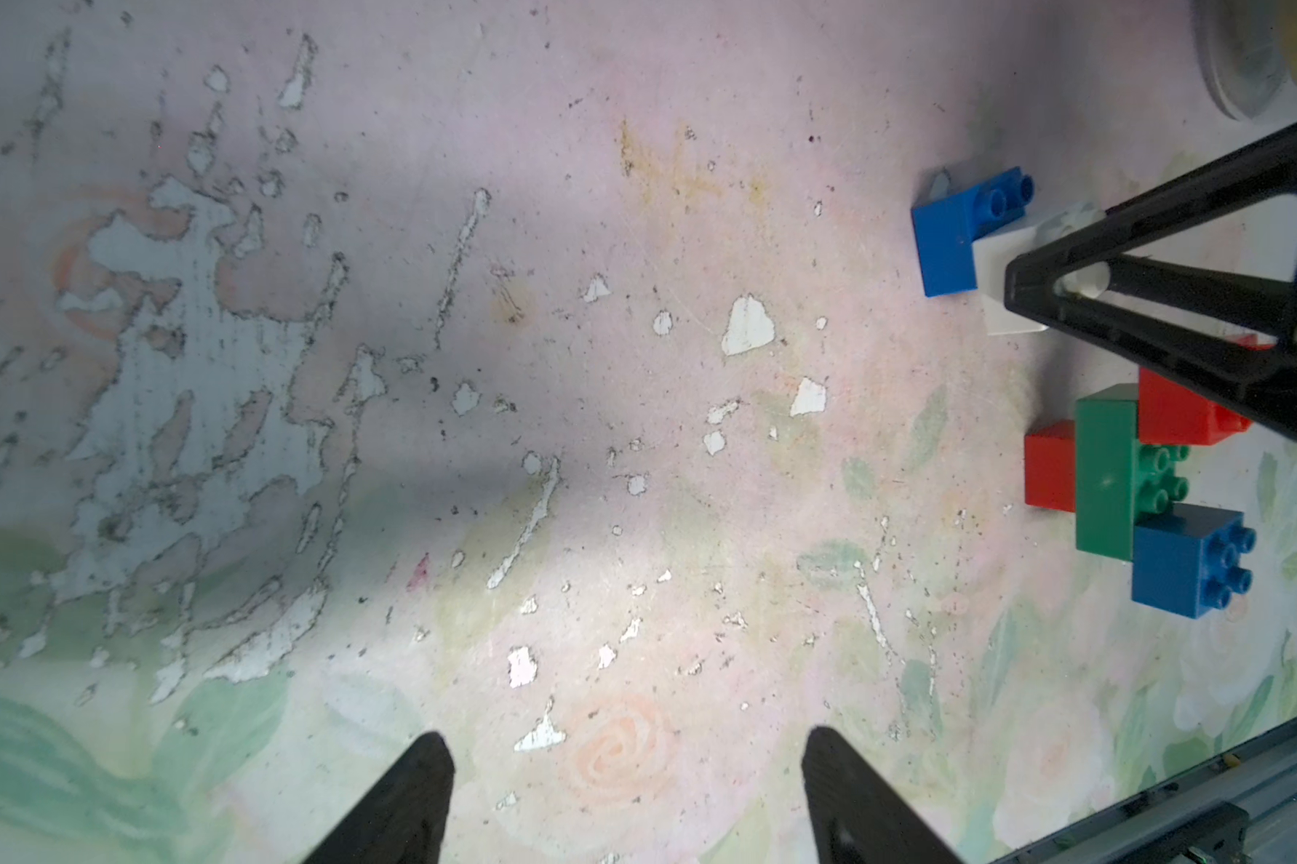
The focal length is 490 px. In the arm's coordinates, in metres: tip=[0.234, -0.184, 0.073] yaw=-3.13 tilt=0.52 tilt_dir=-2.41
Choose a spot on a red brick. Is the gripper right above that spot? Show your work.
Red brick: at (1183, 422)
Spot straight below the gripper: (549, 609)
Gap right in the picture ≈ 0.216 m
Gap up in the picture ≈ 0.051 m
Picture right, in the arm's axes = (cos(yaw), sin(yaw)) = (cos(-3.13), sin(-3.13)) = (-1.000, -0.012)
Picture up, in the arm's axes = (-sin(yaw), cos(yaw)) = (0.012, -1.000)
Move = gap right × picture right + gap up × picture up = 0.216 × (-1.000, -0.012) + 0.051 × (0.012, -1.000) = (-0.215, -0.054) m
Target = tip + move = (0.234, -0.184) + (-0.215, -0.054) = (0.019, -0.238) m
Length of the move = √((-0.215)² + (-0.054)²) = 0.222 m
Lined up (within 0.02 m)? 0.222 ≥ 0.02, so no
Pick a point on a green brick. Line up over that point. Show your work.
Green brick: at (1108, 476)
Spot straight below the gripper: (549, 609)
Gap right in the picture ≈ 0.220 m
Gap up in the picture ≈ 0.028 m
Picture right, in the arm's axes = (cos(yaw), sin(yaw)) = (cos(-3.13), sin(-3.13)) = (-1.000, -0.012)
Picture up, in the arm's axes = (-sin(yaw), cos(yaw)) = (0.012, -1.000)
Move = gap right × picture right + gap up × picture up = 0.220 × (-1.000, -0.012) + 0.028 × (0.012, -1.000) = (-0.220, -0.031) m
Target = tip + move = (0.234, -0.184) + (-0.220, -0.031) = (0.014, -0.215) m
Length of the move = √((-0.220)² + (-0.031)²) = 0.222 m
Lined up already (within 0.02 m)? 0.222 ≥ 0.02, so no
